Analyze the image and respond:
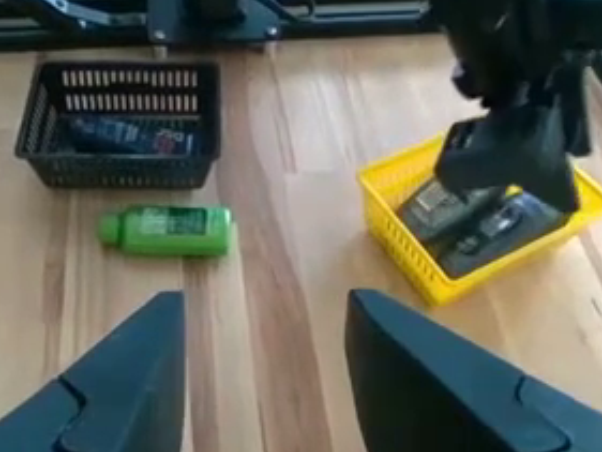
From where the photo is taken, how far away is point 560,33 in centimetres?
35.1

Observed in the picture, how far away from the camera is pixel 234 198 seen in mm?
559

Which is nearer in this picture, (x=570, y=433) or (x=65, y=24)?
(x=570, y=433)

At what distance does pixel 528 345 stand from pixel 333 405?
0.484 ft

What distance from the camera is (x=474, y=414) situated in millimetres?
69

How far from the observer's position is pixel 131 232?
1.645ft

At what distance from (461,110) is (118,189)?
0.318 metres

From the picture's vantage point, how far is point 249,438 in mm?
444

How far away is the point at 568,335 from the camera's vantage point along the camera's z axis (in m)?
0.518

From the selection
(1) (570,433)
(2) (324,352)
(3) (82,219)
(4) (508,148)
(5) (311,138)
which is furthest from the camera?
(5) (311,138)

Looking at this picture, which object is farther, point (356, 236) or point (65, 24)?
point (65, 24)

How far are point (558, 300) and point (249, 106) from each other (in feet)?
0.977

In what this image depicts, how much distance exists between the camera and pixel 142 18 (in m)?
0.651

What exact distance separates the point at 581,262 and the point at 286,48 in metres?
0.327

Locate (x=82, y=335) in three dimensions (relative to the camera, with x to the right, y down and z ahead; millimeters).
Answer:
(-153, 76, 471)

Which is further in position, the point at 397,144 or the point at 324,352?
the point at 397,144

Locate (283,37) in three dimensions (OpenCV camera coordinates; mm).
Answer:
(-18, -187, 683)

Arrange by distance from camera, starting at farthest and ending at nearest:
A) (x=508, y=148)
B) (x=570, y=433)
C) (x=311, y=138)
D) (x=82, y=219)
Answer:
(x=311, y=138)
(x=82, y=219)
(x=508, y=148)
(x=570, y=433)

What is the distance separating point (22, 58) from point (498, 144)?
0.483 metres

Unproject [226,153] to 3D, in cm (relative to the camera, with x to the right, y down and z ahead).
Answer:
(-6.5, -6.3, 58.7)

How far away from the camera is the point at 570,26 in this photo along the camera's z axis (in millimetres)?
348

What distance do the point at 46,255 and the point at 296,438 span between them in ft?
0.743

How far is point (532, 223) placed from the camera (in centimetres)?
51.5
